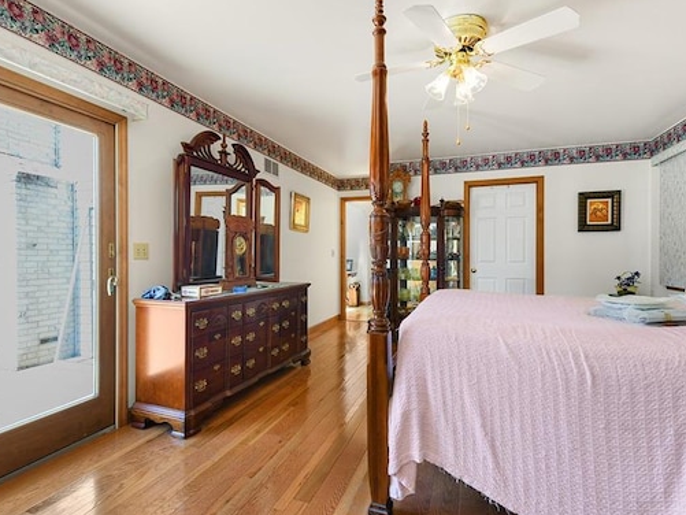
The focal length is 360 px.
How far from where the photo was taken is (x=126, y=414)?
7.67 feet

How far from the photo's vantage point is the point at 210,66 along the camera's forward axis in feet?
7.94

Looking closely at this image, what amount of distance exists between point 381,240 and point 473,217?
363cm

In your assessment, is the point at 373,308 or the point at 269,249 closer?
the point at 373,308

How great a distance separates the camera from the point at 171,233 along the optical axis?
269cm

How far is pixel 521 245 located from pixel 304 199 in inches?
109

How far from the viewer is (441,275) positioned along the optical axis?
4614mm

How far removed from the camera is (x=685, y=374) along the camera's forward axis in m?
1.07

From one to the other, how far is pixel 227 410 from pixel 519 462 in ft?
6.41

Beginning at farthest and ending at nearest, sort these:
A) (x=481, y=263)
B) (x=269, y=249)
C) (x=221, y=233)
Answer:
(x=481, y=263), (x=269, y=249), (x=221, y=233)

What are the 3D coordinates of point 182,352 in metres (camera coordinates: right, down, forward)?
(-0.97, 0.58, 2.21)

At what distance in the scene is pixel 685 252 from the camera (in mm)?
3291

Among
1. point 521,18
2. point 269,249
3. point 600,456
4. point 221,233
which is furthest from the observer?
point 269,249

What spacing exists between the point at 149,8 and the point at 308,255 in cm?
313

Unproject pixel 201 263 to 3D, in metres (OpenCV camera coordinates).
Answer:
(-1.07, 0.05, 2.79)

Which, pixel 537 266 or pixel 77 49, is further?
pixel 537 266

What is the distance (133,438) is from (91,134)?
1.82 m

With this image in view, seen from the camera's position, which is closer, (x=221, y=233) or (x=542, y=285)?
(x=221, y=233)

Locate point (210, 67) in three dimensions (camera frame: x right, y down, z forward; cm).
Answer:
(-87, -125, 244)

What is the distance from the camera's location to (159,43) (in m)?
2.16

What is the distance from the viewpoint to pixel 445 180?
15.7 feet

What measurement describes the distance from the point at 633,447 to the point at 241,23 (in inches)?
98.4

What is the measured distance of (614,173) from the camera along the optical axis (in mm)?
4078
